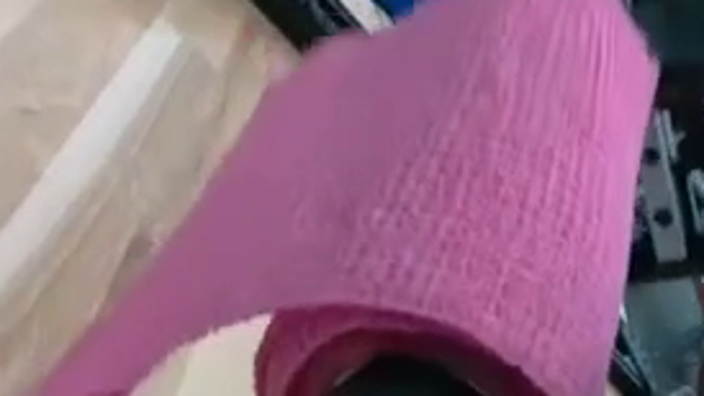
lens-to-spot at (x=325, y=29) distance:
57.3 centimetres
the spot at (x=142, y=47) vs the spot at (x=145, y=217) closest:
The spot at (x=145, y=217)
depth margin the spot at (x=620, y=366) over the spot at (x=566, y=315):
63.3 centimetres
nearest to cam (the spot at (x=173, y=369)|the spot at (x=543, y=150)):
The spot at (x=543, y=150)
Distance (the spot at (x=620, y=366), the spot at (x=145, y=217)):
50.3 centimetres
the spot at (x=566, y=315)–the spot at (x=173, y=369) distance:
27.6 centimetres
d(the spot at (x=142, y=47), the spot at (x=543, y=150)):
36.3 centimetres
